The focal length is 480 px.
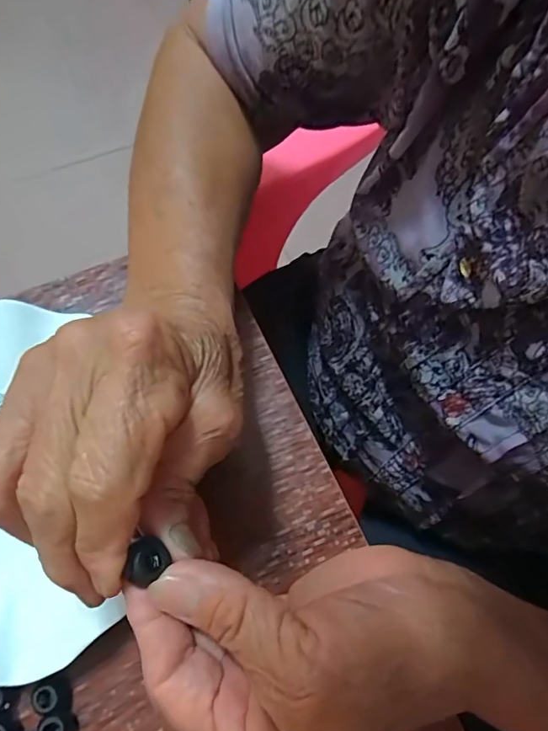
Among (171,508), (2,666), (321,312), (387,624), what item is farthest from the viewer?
(321,312)

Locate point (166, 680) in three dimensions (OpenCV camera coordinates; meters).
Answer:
(-0.033, 0.098, 0.129)

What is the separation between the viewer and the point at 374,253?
0.29 m

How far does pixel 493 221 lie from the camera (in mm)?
223

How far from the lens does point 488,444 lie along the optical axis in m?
0.26

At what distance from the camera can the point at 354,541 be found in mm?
242

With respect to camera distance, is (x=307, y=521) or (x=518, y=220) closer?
(x=518, y=220)

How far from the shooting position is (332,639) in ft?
0.40

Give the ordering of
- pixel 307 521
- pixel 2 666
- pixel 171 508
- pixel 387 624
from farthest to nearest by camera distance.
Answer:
pixel 307 521, pixel 2 666, pixel 171 508, pixel 387 624

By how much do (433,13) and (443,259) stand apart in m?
0.09

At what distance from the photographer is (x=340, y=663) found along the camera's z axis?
11.6cm

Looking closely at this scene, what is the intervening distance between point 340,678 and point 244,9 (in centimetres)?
28.3

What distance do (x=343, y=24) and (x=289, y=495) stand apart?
0.701ft

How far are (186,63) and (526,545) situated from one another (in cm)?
36.5

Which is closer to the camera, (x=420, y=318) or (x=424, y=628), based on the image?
(x=424, y=628)

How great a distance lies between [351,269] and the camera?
0.35 metres

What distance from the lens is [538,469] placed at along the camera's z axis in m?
0.24

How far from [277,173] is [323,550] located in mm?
289

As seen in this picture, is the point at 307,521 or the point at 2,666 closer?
the point at 2,666

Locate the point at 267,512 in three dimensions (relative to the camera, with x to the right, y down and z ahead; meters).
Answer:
(-0.004, 0.082, 0.246)

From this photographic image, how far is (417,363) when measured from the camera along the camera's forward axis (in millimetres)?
276

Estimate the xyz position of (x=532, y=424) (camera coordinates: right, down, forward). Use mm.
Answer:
(126, 34, 242)

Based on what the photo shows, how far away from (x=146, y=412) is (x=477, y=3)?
179mm
